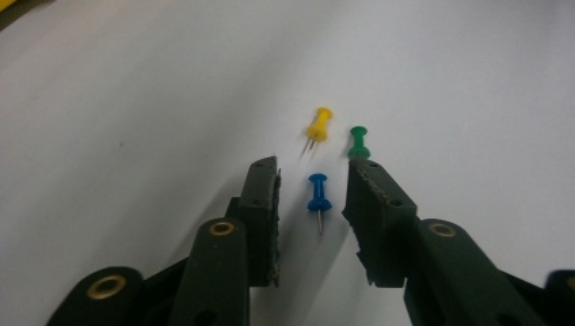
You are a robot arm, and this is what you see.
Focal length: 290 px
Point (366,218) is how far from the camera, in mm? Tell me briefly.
79 mm or so.
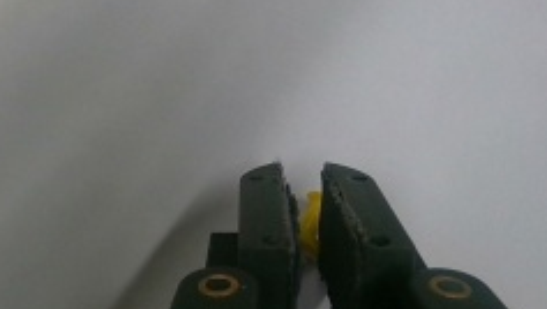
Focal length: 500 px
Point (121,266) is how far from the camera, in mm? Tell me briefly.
103 mm or so.
